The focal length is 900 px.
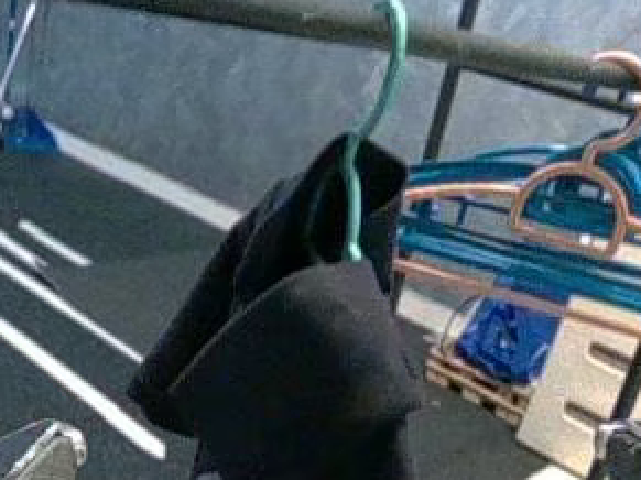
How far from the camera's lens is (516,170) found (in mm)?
619

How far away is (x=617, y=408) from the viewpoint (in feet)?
2.71

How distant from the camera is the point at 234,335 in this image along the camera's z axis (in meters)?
0.36

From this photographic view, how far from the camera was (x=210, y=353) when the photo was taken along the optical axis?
0.36 m

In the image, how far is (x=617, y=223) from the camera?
22.68 inches

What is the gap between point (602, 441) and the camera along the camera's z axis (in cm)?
11.8

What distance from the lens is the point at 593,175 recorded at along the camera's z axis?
1.902 ft

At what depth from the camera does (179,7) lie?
1.090ft
